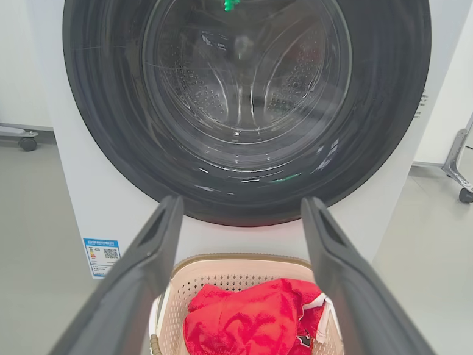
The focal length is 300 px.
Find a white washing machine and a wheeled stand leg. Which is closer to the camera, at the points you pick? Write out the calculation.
White washing machine: at (242, 57), depth: about 43.5 cm
Wheeled stand leg: at (467, 194), depth: about 107.5 cm
Comparison: 43.5 < 107.5
Closer to the camera: white washing machine
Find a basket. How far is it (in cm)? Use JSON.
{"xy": [234, 272], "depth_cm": 55.6}
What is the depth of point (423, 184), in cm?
119.0
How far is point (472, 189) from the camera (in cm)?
106.9
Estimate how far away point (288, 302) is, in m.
0.513
